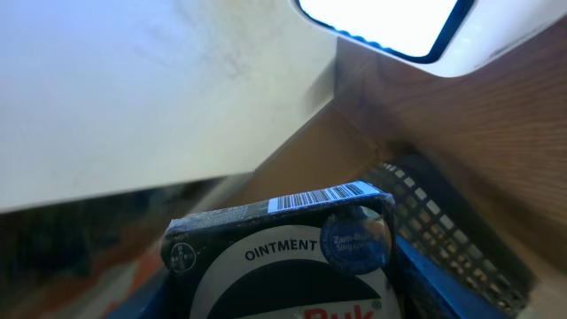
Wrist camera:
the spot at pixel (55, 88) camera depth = 17 centimeters.
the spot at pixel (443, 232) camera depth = 52 centimeters.
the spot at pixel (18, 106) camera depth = 16 centimeters.
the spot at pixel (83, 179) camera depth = 26 centimeters.
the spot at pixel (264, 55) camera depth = 32 centimeters.
